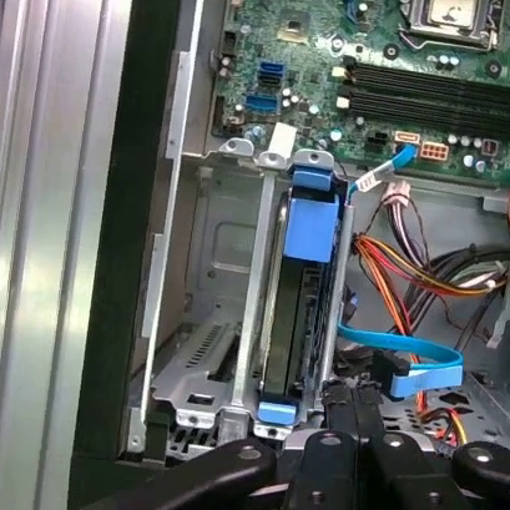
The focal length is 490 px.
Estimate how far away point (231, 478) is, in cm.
10.0
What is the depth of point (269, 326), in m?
0.22
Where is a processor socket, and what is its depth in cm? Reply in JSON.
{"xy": [454, 10], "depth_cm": 34.5}
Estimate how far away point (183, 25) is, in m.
0.20
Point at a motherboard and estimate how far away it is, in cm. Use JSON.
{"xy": [384, 30], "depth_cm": 35.0}
